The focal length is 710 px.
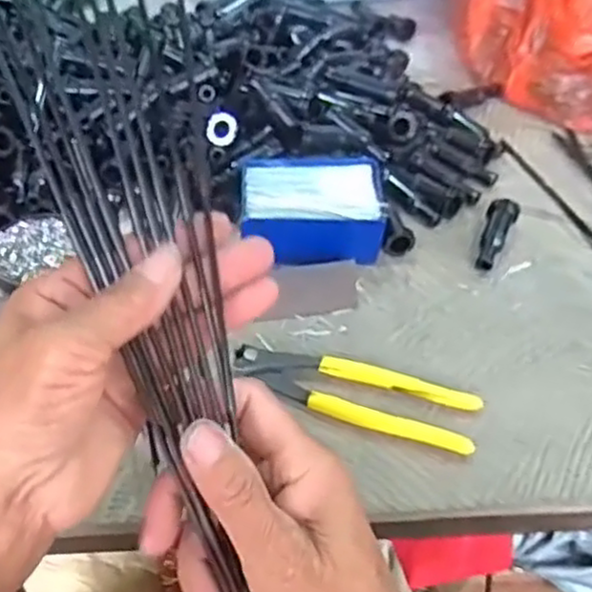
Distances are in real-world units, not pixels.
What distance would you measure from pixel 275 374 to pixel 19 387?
288 millimetres

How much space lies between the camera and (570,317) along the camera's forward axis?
0.57 m

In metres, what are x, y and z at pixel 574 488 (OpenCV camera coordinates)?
(0.167, 0.121, 0.467)

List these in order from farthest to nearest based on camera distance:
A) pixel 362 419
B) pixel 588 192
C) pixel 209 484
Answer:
pixel 588 192 → pixel 362 419 → pixel 209 484

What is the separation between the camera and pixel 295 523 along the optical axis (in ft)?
0.81

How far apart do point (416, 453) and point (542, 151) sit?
0.37 m

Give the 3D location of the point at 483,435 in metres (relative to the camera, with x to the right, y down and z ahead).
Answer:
(0.116, 0.092, 0.482)

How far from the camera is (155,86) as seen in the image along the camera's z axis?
667 millimetres

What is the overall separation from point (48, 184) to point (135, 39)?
18.7 centimetres

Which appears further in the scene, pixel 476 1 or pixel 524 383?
pixel 476 1

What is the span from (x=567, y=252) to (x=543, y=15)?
10.80 inches

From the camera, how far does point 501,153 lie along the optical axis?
0.72 meters

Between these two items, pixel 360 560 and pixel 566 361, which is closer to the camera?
pixel 360 560

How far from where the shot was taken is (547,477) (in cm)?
46.9

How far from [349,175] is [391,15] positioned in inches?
10.47

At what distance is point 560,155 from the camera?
0.72 metres

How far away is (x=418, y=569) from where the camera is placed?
87.2 cm

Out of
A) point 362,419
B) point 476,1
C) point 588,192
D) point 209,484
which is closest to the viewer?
point 209,484

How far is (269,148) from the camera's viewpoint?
24.71 inches

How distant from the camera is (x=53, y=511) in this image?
0.736 ft

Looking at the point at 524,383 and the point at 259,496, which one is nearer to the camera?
the point at 259,496

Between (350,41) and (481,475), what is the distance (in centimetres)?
50.3

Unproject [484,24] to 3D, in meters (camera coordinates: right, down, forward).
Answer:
(0.178, -0.266, 0.792)
